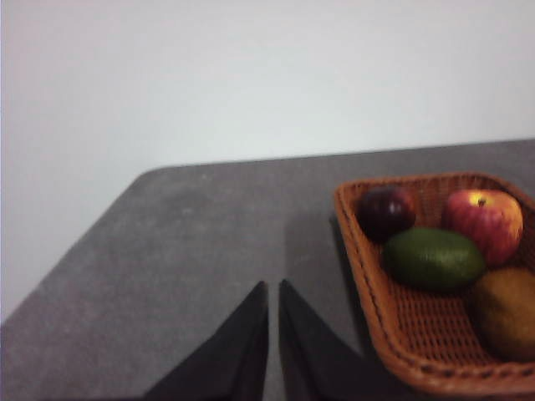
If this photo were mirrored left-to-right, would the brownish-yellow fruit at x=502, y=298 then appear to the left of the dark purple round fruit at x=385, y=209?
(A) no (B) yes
B
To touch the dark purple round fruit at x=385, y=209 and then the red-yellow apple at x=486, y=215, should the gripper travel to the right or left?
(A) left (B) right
B
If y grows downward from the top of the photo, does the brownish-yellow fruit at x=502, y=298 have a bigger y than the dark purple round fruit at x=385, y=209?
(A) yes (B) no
A
